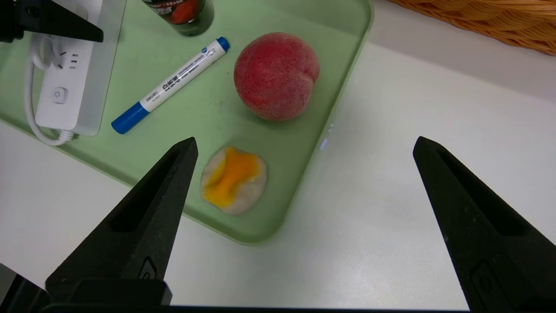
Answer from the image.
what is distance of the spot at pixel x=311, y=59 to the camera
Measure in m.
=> 0.224m, roughly.
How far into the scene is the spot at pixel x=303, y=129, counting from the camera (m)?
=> The camera is 0.273m from the spot at pixel x=303, y=129.
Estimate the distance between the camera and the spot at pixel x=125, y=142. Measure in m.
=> Estimated at 0.298m.
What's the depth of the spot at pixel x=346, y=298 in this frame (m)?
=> Depth: 0.253m.
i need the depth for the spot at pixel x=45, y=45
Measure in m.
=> 0.275m.
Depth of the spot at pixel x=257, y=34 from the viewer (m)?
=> Around 0.289m.
